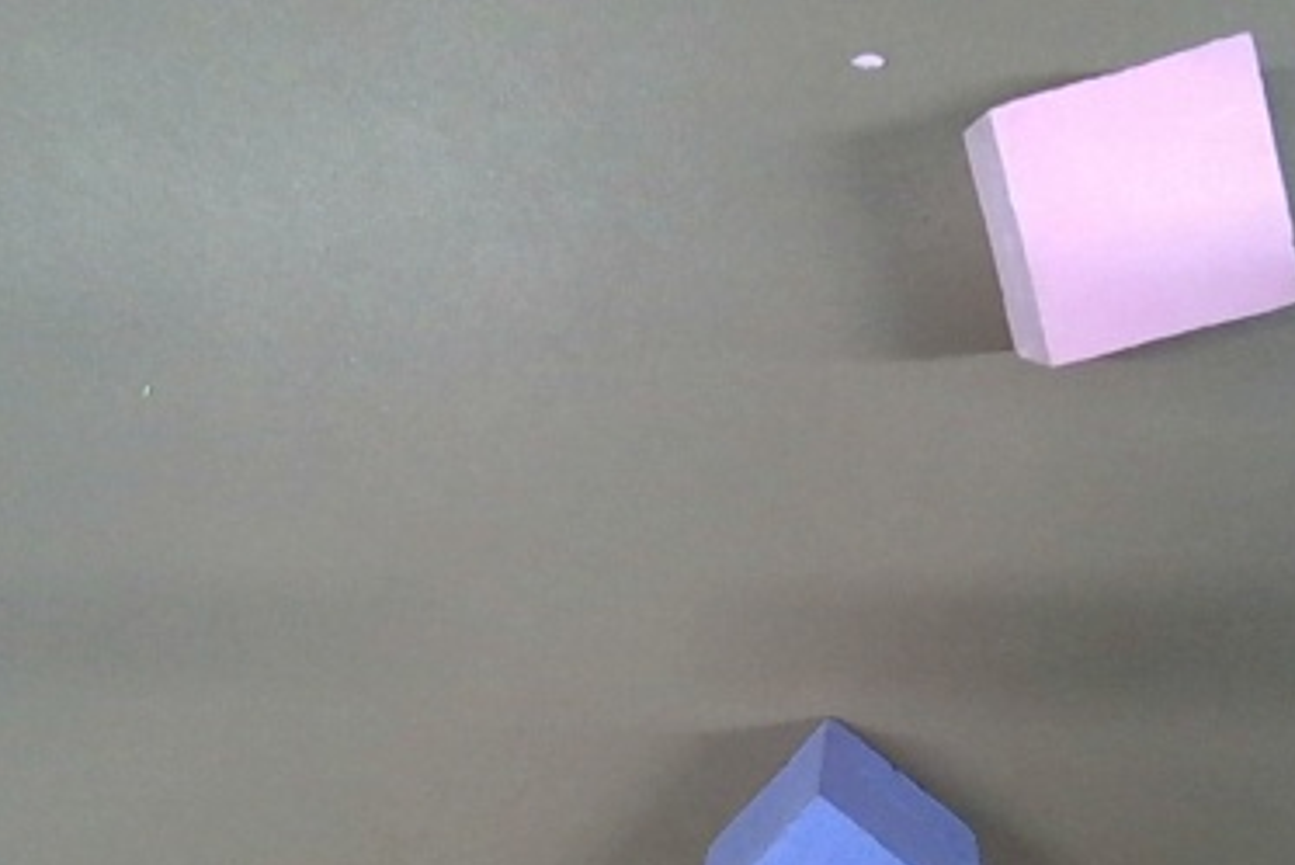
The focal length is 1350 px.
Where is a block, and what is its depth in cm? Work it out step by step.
Pixel: (1130, 185)
Opposite edges: (1106, 79), (1170, 335)
Size in the image = √((1170 − 1106)² + (335 − 79)²) = 264 px
Physical size ≈ 6.0 cm
Distance = focal length × physical size / size in the image = 1350 × 6.0 / 264 = 30.7 cm
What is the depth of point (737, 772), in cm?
41.8
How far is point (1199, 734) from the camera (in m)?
0.396
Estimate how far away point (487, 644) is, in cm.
41.9
